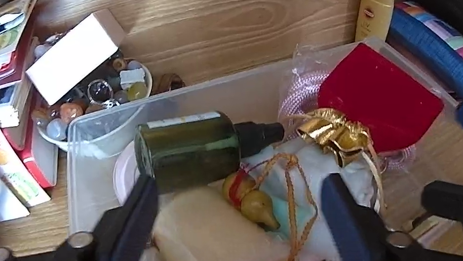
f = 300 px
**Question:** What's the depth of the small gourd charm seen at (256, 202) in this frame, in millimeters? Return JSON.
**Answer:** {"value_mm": 152}

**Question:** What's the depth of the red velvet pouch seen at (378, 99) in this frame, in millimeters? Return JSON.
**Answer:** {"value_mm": 180}

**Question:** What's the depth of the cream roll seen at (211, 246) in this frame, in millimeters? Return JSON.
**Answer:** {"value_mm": 130}

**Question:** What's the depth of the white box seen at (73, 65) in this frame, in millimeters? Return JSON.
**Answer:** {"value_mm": 195}

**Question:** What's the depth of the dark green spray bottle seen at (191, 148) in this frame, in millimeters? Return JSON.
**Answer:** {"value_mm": 157}

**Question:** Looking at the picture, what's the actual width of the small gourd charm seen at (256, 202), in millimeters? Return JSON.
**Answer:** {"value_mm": 17}

